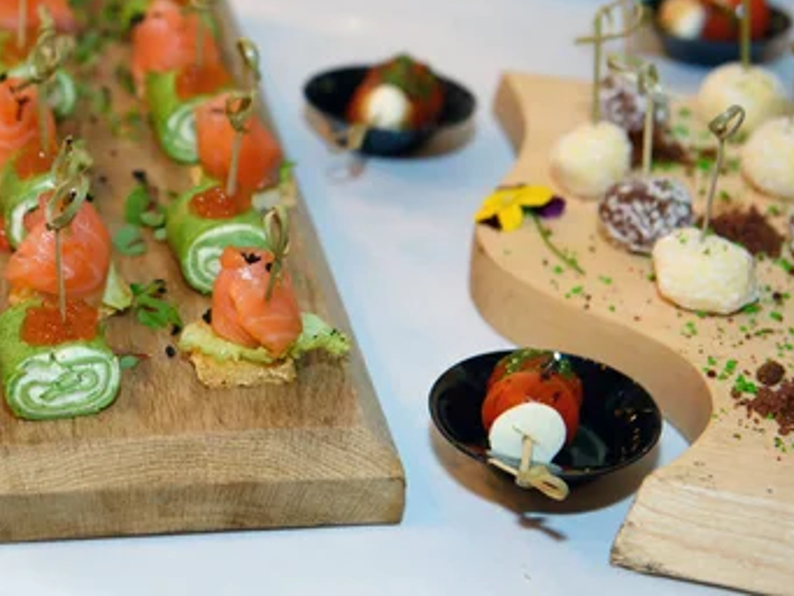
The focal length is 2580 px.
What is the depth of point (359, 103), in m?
1.153
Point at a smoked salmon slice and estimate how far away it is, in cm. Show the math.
Position in the image: (73, 257)
Opposite edges: (5, 271), (110, 245)
Apparent size = √((110 − 5)² + (271 − 245)²) = 108 px
Physical size ≈ 4.0 cm
Distance = focal length × physical size / apparent size = 2580 × 4.0 / 108 = 95.6 cm
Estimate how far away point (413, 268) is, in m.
1.082
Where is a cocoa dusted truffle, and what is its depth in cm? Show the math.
Position in the image: (643, 213)
Opposite edges: (599, 224), (690, 196)
Apparent size = √((690 − 599)² + (224 − 196)²) = 95 px
Physical size ≈ 3.8 cm
Distance = focal length × physical size / apparent size = 2580 × 3.8 / 95 = 103.2 cm
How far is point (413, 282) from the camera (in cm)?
107.1
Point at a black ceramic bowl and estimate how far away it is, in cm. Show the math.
Position in the image: (599, 417)
Opposite edges: (429, 399), (660, 431)
Apparent size = √((660 − 429)² + (431 − 399)²) = 233 px
Physical size ≈ 8.4 cm
Distance = focal length × physical size / apparent size = 2580 × 8.4 / 233 = 93.0 cm
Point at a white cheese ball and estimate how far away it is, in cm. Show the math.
Position in the image: (704, 273)
Opposite edges: (653, 252), (757, 292)
Apparent size = √((757 − 653)² + (292 − 252)²) = 111 px
Physical size ≈ 4.3 cm
Distance = focal length × physical size / apparent size = 2580 × 4.3 / 111 = 99.9 cm
